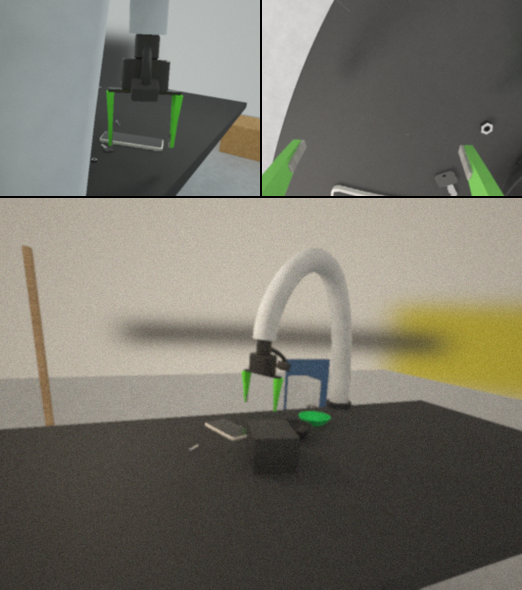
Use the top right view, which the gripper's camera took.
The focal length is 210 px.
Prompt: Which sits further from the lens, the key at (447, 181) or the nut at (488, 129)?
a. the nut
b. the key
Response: b. the key

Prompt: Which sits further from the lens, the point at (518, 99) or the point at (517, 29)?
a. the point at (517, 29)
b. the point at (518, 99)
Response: b. the point at (518, 99)

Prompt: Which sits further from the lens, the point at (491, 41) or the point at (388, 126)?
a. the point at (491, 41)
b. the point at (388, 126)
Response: b. the point at (388, 126)

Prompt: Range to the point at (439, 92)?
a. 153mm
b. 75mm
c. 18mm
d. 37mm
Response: a. 153mm

